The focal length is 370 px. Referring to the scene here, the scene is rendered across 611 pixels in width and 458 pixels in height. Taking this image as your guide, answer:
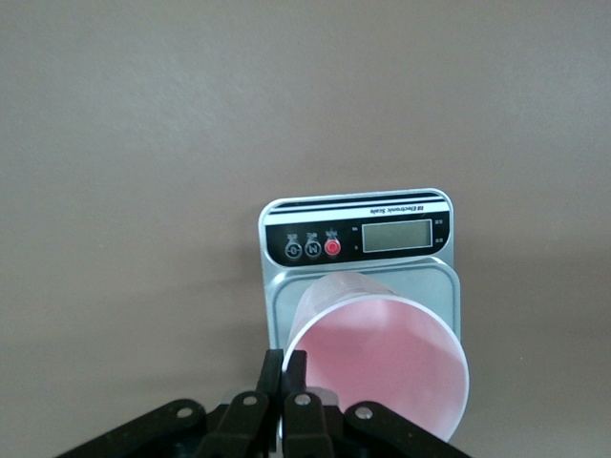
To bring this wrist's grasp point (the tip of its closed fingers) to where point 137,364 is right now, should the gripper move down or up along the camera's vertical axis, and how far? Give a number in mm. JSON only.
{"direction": "down", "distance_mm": 44}

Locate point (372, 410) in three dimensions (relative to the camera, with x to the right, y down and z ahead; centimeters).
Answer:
(1.9, 5.3, 10.9)

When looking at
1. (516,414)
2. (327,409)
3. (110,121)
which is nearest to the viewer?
(327,409)

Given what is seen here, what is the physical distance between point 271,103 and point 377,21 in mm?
100

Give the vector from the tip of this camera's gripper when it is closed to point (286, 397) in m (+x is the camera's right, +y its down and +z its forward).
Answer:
(0.003, -0.008, -0.042)

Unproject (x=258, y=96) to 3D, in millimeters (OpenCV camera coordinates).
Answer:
(-37, -101, 273)

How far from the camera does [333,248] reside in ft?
0.911

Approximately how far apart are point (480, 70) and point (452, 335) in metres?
0.232

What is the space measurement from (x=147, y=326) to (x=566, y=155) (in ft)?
1.209

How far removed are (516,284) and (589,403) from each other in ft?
0.475

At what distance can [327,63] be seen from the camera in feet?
0.899

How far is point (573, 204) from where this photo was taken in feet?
1.021

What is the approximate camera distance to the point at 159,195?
27.7 centimetres

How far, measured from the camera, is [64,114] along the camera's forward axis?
0.261 meters

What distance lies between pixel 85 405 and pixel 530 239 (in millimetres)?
393

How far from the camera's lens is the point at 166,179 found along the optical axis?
0.275 metres

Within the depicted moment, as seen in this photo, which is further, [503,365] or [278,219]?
[503,365]

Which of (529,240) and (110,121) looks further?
(529,240)

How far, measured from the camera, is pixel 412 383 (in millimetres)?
178

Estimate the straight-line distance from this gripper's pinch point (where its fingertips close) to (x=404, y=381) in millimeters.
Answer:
62

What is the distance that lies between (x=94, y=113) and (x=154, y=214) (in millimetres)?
82

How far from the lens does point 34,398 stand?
0.291 metres

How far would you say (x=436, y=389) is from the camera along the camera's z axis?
0.528 ft

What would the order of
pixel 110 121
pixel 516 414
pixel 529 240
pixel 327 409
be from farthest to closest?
pixel 516 414 > pixel 529 240 > pixel 110 121 > pixel 327 409

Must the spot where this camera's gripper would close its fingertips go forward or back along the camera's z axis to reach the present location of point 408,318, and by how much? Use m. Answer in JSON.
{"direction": "forward", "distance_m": 0.034}

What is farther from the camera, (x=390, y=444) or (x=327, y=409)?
(x=327, y=409)

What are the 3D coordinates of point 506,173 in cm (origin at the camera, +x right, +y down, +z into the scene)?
(16.2, -4.9, 30.1)
